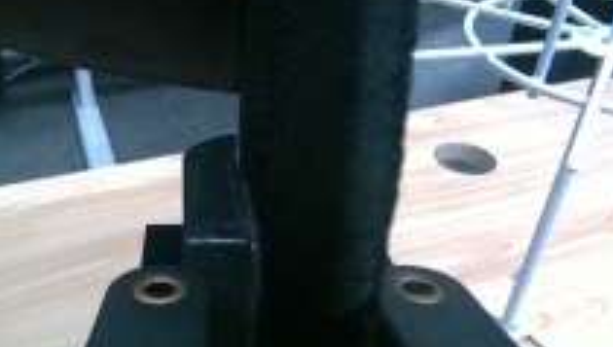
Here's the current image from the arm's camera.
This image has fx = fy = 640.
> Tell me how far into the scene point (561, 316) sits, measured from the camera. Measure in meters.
0.413 meters
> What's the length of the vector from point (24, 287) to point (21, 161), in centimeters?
129.5 centimeters
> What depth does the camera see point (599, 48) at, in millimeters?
237 millimeters
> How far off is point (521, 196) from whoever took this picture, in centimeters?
51.6 centimeters
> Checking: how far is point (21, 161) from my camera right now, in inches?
60.9 inches
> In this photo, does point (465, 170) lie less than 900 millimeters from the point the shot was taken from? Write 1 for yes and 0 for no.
1
